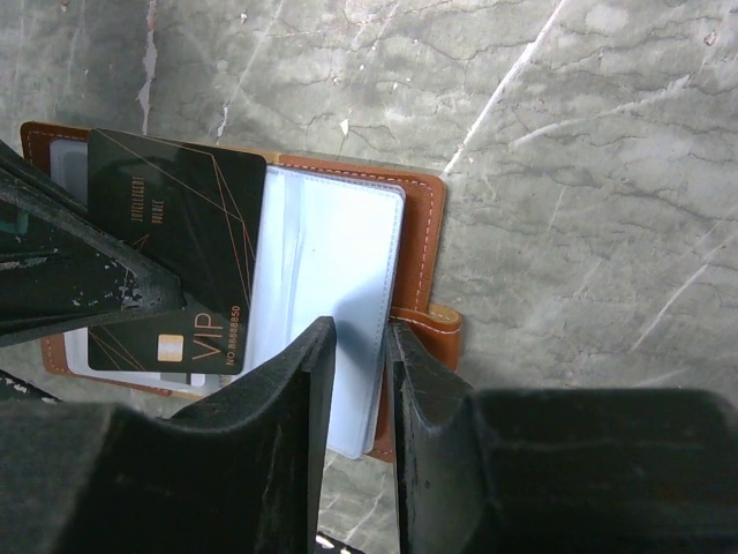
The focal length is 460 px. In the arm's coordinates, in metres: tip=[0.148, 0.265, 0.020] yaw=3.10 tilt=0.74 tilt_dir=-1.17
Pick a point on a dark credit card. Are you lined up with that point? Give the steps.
Dark credit card: pixel (182, 202)
Where the gripper would land, going straight down: (369, 324)
Offset right in the picture ≈ -0.062 m
Offset up in the picture ≈ 0.038 m
Picture right, in the arm's axes = (cos(yaw), sin(yaw)) = (cos(3.10), sin(3.10)) = (-0.999, 0.042)
Picture up, in the arm's axes = (-sin(yaw), cos(yaw)) = (-0.042, -0.999)
Move = offset right × picture right + offset up × picture up = -0.062 × (-0.999, 0.042) + 0.038 × (-0.042, -0.999) = (0.060, -0.041) m
New position = tip + move = (0.148, 0.265) + (0.060, -0.041) = (0.208, 0.224) m
Length of the move = √(0.060² + (-0.041)²) = 0.073 m
Lined up (within 0.02 m)? 0.073 ≥ 0.02, so no
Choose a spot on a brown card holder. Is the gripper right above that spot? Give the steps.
Brown card holder: pixel (436, 323)
Where the gripper would land, going straight down: (369, 324)
Offset right in the picture ≈ 0.021 m
Offset up in the picture ≈ 0.001 m
Picture right, in the arm's axes = (cos(yaw), sin(yaw)) = (cos(3.10), sin(3.10)) = (-0.999, 0.042)
Picture up, in the arm's axes = (-sin(yaw), cos(yaw)) = (-0.042, -0.999)
Move = offset right × picture right + offset up × picture up = 0.021 × (-0.999, 0.042) + 0.001 × (-0.042, -0.999) = (-0.021, 0.000) m
New position = tip + move = (0.148, 0.265) + (-0.021, 0.000) = (0.127, 0.265) m
Length of the move = √((-0.021)² + 0.000²) = 0.021 m
Lined up (within 0.02 m)? 0.021 ≥ 0.02, so no
